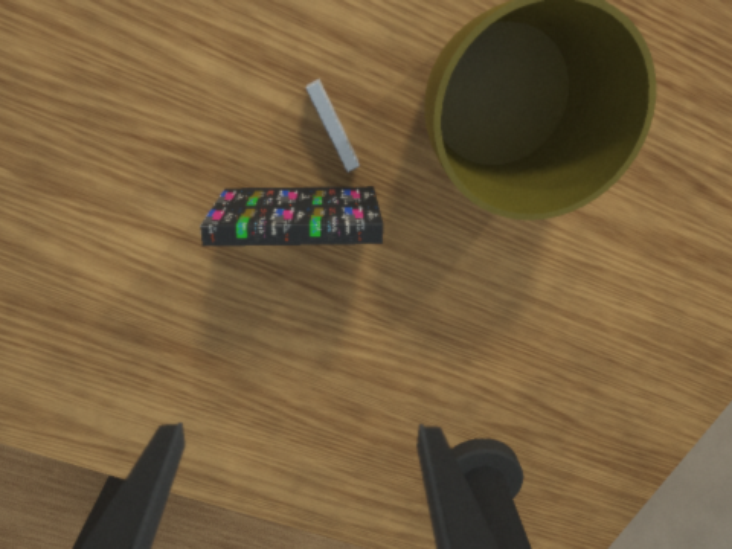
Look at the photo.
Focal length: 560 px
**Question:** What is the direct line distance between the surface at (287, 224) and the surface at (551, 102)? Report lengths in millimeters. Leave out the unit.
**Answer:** 243

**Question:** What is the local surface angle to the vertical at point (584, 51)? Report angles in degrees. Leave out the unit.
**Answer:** 9

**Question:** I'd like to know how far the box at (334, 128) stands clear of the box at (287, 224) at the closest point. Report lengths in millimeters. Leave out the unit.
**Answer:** 19

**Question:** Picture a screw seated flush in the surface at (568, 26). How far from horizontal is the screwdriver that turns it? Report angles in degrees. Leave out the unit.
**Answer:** 8

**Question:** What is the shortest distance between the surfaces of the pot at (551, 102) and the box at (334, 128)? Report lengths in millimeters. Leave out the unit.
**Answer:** 60

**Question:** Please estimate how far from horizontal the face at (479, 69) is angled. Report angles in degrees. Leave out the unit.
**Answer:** 0

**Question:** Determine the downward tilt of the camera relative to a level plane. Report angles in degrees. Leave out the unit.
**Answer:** 66

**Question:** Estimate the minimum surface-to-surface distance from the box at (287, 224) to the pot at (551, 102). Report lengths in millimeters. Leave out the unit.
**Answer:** 55

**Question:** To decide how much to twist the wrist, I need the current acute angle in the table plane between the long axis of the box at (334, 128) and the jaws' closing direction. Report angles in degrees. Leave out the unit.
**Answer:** 62

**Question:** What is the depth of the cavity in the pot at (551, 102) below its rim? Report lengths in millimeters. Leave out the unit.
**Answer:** 104

